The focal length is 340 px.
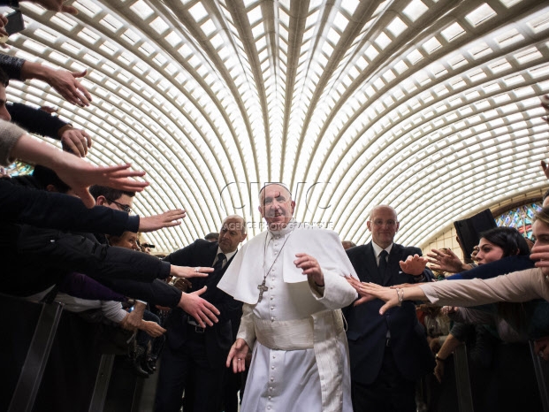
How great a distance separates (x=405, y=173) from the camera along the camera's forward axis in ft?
119

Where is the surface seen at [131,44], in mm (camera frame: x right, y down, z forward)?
(-9573, -10791, 22939)

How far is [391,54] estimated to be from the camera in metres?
20.8

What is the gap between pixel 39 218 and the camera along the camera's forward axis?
1.82 m

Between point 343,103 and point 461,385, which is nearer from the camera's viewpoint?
point 461,385

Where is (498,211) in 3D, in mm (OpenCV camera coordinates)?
(24040, 617, 36590)

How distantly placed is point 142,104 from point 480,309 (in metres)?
33.2

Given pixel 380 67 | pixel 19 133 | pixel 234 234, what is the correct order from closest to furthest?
pixel 19 133 → pixel 234 234 → pixel 380 67

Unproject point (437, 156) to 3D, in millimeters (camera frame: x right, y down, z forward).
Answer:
(15939, -4806, 33394)

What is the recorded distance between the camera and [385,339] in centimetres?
330

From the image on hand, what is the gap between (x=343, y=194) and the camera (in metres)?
39.6

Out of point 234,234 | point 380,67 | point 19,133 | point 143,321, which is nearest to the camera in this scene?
point 19,133

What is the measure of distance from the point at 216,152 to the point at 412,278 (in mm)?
34567

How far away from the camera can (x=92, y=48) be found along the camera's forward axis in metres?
23.1

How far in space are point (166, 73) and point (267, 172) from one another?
15.1 metres

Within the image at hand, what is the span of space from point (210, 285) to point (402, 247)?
2.32m

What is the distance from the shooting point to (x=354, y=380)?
3335mm

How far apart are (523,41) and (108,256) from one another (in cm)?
2380

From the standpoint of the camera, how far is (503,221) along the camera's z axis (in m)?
35.3

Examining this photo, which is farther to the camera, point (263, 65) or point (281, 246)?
point (263, 65)

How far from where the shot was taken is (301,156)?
35.3m

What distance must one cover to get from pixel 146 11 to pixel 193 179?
22.9m

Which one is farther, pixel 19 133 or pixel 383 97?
pixel 383 97
